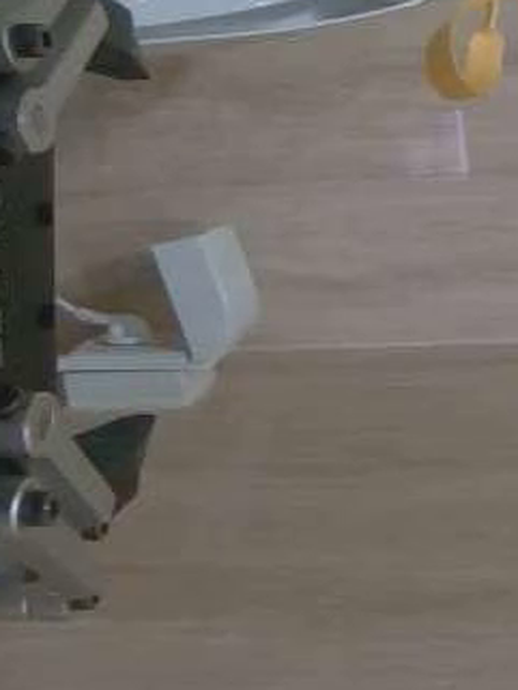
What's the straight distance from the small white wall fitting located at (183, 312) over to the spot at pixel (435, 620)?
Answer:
34.4 cm.
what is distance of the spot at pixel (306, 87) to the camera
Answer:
71.5 cm.
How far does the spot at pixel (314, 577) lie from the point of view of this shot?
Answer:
44.0 cm.
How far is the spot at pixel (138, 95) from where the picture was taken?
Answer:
73.5 cm.
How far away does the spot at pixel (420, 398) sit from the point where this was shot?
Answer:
66.1 cm.
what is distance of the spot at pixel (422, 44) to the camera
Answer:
69.1 cm.
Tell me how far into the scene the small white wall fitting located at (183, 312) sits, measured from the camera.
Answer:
66.9 cm.
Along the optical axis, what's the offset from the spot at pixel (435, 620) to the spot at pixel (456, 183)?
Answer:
33.1 cm.
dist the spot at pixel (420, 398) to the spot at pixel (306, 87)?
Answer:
33.5 cm.
